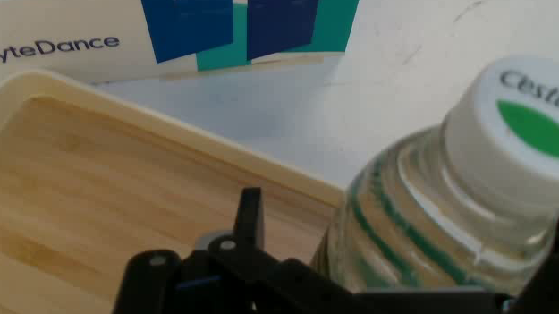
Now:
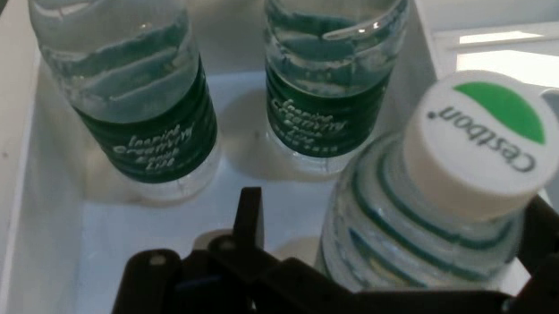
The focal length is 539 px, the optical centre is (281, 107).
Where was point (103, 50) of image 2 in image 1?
out of view
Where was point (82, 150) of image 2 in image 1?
out of view
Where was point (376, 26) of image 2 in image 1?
out of view
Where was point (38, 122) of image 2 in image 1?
out of view
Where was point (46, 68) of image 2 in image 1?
out of view
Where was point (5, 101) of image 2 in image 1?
out of view
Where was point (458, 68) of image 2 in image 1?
out of view
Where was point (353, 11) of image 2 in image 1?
out of view
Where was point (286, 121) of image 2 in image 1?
out of view
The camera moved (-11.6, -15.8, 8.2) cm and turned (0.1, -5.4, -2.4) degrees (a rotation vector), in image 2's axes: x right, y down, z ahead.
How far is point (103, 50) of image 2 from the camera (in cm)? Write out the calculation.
Same point in image 1: out of view, so can't triangulate
Depth by eye ≈ 19.2 cm
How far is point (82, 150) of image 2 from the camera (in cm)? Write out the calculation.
Same point in image 1: out of view, so can't triangulate
Depth by eye ≈ 31.3 cm
